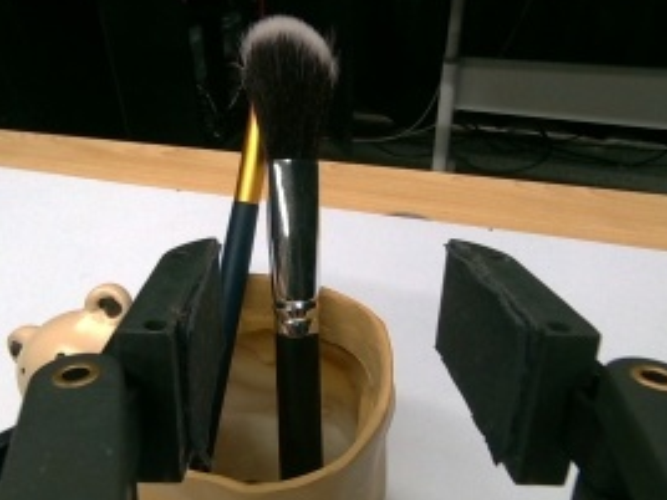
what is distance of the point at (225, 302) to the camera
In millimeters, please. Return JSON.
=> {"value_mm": 135}
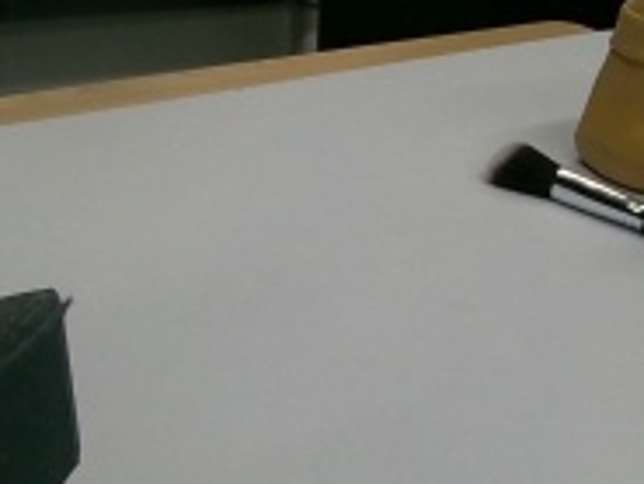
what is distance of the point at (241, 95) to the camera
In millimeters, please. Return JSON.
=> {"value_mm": 460}
